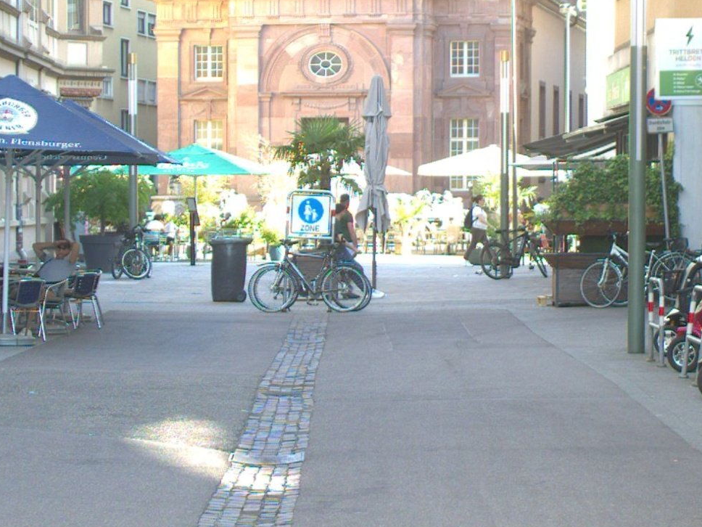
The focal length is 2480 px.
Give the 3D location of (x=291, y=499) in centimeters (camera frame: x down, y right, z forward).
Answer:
(136, -35, 1442)

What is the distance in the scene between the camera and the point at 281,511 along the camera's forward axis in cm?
1387

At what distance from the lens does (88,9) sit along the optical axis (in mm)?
57293

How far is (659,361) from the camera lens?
2497 centimetres

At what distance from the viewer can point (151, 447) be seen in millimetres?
16810

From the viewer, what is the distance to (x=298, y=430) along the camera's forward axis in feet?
61.3

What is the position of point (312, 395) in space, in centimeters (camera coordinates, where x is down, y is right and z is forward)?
(113, -34, 2135)

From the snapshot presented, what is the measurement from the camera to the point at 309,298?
3695 cm

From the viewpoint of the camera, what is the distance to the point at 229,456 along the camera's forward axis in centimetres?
1669

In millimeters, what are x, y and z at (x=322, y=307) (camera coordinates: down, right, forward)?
(666, -444, 38163)

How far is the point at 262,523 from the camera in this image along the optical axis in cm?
1318

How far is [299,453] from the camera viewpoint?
1722 centimetres
